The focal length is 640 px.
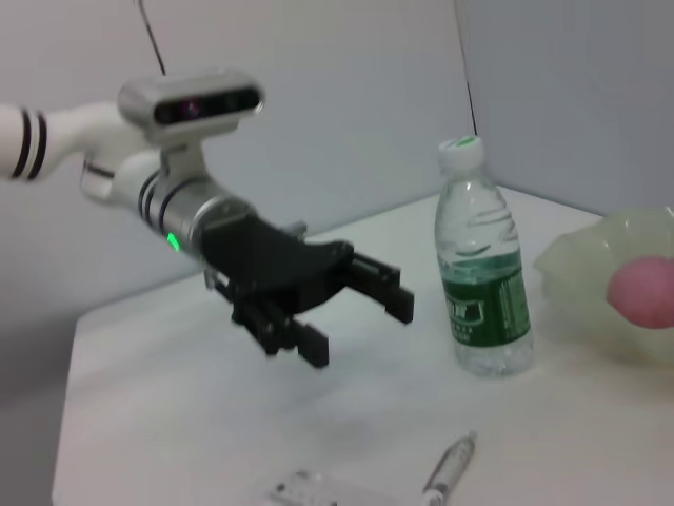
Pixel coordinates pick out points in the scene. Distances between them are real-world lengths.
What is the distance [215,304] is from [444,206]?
15.42 inches

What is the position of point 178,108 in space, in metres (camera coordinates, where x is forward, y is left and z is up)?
(0.400, 0.103, 0.091)

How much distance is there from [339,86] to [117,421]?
0.519 m

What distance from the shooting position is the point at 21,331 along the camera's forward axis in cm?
82.5

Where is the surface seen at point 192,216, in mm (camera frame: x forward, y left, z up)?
(432, 103, 26)

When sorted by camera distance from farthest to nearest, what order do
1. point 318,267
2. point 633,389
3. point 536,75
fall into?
point 536,75 > point 633,389 > point 318,267

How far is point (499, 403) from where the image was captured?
460mm

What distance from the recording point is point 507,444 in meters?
0.417

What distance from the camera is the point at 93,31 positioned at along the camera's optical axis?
0.756 m

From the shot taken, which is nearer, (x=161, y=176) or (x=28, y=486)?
(x=161, y=176)

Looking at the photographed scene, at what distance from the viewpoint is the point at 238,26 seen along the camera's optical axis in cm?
80.3

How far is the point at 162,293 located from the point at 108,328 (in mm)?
90

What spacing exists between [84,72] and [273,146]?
0.244 metres

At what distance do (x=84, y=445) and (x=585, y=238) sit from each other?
1.511ft

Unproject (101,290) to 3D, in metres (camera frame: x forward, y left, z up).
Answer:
(0.846, 0.320, -0.047)

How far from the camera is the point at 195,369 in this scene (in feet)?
2.019

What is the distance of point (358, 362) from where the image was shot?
55.9 cm

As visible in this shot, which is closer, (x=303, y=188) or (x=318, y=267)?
(x=318, y=267)

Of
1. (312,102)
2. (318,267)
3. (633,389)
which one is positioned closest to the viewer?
(318,267)

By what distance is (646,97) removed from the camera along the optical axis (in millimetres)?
616

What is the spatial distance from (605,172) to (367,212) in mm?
342

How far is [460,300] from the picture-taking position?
18.39 inches

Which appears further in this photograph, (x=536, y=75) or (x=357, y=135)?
(x=357, y=135)
